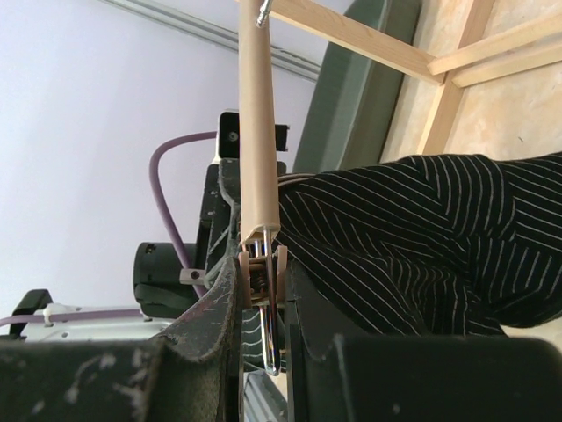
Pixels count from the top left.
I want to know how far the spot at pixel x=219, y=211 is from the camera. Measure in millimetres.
272 mm from the camera.
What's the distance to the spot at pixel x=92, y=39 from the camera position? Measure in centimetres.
It's 81.7 cm away.
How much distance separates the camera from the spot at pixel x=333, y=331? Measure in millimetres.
The spot at pixel x=333, y=331 sits about 80 mm away.
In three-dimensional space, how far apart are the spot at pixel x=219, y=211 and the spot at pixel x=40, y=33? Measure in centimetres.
78.5 cm or so.
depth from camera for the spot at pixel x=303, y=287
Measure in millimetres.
Around 109 mm.
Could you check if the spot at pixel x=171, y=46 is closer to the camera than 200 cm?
yes
